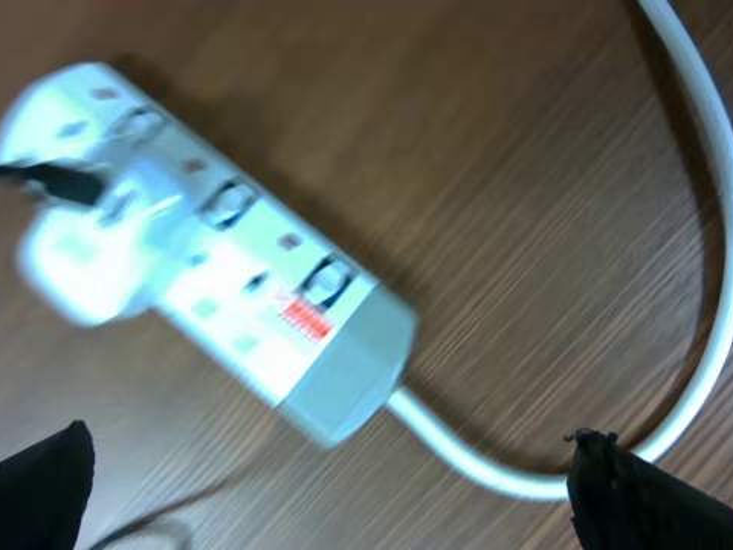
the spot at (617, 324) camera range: 22.3 cm
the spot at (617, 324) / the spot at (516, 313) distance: 4.3 cm
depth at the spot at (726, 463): 22.1 cm
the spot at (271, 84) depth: 23.5 cm
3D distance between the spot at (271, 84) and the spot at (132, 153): 8.2 cm
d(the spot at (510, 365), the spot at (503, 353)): 0.6 cm
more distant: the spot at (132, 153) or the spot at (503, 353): The spot at (503, 353)
